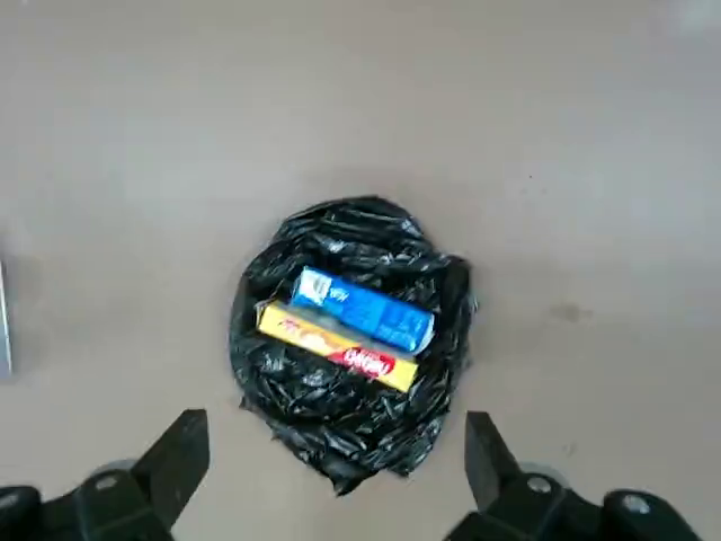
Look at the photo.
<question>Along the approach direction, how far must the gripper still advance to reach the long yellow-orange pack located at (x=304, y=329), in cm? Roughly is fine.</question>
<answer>Around 37cm</answer>
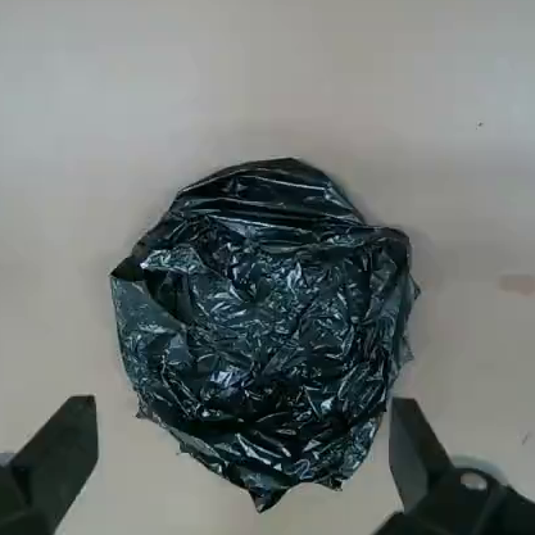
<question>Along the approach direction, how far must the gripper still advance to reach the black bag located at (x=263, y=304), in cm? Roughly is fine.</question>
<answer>Around 40cm</answer>
